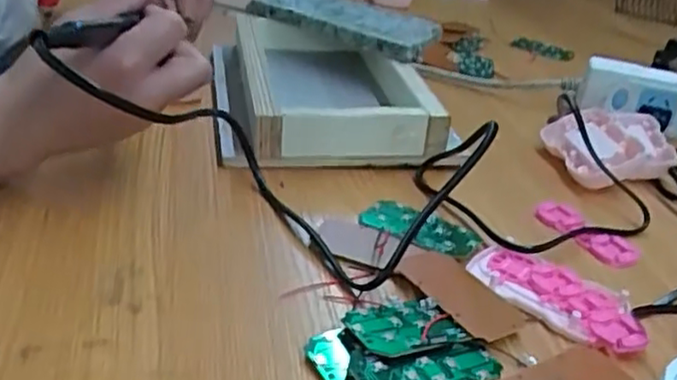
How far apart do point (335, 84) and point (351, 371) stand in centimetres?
44.0

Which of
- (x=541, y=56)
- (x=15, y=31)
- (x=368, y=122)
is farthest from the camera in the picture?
(x=541, y=56)

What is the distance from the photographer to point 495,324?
0.34 metres

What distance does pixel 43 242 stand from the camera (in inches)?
15.02

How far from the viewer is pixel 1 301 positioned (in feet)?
1.09

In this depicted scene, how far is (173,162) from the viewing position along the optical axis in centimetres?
47.0

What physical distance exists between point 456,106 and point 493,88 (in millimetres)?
41

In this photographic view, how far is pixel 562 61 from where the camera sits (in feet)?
2.86

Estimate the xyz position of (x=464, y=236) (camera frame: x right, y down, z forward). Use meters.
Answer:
(0.078, 0.029, 0.420)

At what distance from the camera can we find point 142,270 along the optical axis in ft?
1.18

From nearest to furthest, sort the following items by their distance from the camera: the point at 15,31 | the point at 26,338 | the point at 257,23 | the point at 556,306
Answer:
the point at 26,338, the point at 556,306, the point at 15,31, the point at 257,23

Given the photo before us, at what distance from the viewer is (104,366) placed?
303 millimetres

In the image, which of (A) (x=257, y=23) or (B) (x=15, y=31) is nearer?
(B) (x=15, y=31)

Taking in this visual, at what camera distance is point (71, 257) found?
0.37 meters

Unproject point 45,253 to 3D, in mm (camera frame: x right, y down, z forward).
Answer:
(-157, 34, 373)

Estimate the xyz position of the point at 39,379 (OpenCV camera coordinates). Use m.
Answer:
(-0.126, 0.080, 0.291)

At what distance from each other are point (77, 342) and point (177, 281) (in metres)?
0.07

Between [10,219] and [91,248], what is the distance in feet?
0.18

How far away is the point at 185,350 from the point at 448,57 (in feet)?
1.93

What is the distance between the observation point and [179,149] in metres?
0.48

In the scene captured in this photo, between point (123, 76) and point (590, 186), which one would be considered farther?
point (590, 186)

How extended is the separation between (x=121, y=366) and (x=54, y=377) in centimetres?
2.7

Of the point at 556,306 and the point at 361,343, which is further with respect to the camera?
the point at 556,306
